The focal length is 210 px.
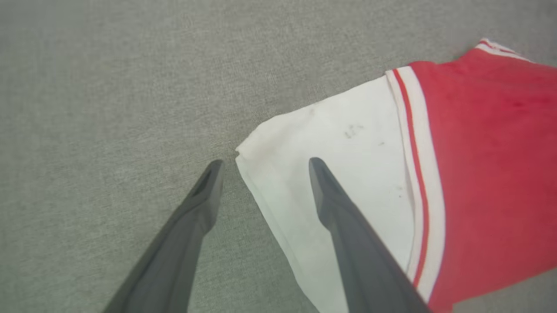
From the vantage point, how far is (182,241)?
0.210 ft

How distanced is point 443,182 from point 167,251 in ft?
0.52

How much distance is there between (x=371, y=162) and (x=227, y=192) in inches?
3.84

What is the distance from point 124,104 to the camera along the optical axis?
152 millimetres

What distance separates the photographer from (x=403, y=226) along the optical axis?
0.13 m

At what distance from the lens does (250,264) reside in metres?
0.13

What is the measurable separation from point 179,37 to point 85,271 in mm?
177

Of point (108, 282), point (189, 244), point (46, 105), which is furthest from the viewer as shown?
point (46, 105)

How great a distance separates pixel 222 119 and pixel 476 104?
0.598 feet

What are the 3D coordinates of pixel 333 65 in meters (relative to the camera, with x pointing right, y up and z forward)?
(0.043, 0.064, 0.161)

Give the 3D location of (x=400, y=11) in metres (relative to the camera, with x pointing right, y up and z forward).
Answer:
(0.107, 0.119, 0.177)

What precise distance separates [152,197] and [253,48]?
129 mm

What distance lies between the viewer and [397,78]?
0.510 ft

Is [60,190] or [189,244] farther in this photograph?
[60,190]

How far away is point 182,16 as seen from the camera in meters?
0.17

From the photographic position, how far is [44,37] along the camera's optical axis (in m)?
0.17

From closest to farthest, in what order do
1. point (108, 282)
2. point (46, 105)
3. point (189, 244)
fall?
point (189, 244), point (108, 282), point (46, 105)

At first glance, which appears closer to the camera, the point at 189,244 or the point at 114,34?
the point at 189,244

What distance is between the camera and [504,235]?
0.407ft

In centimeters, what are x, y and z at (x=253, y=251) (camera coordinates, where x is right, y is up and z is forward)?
(-1.5, -6.4, 13.1)

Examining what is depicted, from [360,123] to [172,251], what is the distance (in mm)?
134

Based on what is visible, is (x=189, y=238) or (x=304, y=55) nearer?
(x=189, y=238)

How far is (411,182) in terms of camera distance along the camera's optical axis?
0.14 m
